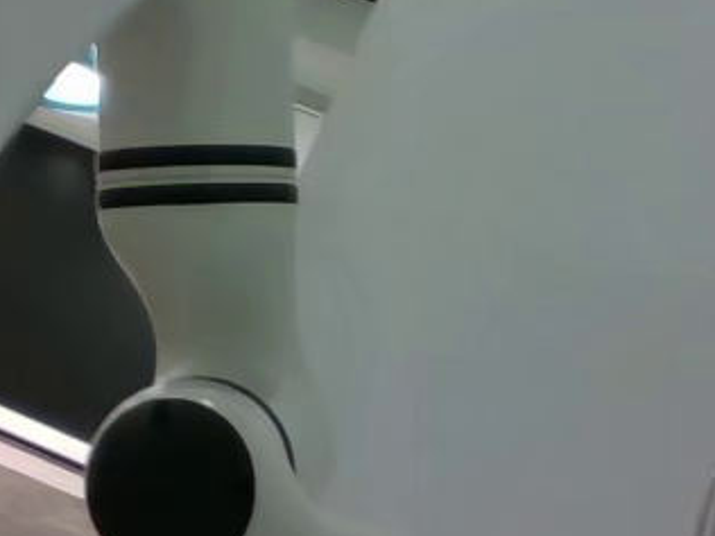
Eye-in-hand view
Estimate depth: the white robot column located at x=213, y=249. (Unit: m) About 0.460m
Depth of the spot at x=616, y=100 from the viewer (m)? About 0.736m
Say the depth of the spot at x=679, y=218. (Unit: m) About 0.720m
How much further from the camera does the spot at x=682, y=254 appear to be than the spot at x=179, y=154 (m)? About 0.263m
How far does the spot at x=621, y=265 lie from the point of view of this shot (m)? About 0.720m
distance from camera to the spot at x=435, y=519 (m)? About 0.711m
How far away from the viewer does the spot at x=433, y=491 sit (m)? About 0.714m
